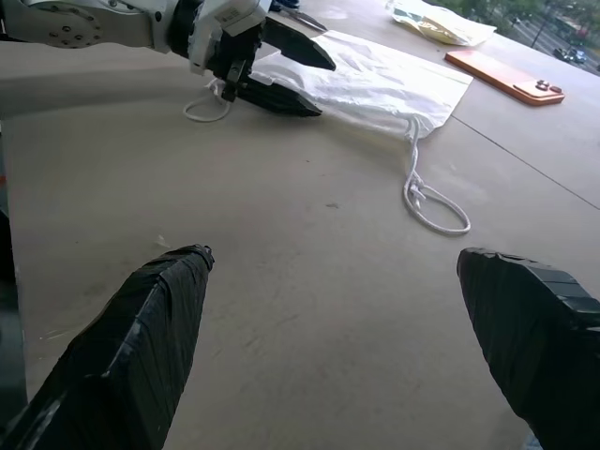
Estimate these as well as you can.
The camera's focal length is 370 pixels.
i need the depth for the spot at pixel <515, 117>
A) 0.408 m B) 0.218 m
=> A) 0.408 m
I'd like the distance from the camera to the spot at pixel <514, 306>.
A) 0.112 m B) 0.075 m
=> B) 0.075 m
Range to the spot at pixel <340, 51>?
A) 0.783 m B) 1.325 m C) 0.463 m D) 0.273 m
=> C) 0.463 m
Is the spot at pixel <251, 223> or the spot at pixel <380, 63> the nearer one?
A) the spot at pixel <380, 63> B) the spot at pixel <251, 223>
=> B) the spot at pixel <251, 223>
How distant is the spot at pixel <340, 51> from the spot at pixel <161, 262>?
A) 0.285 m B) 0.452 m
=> B) 0.452 m
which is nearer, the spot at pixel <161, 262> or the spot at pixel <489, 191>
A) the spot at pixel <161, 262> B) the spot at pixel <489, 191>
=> A) the spot at pixel <161, 262>
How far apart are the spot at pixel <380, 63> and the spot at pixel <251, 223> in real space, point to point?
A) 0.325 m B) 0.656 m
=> A) 0.325 m
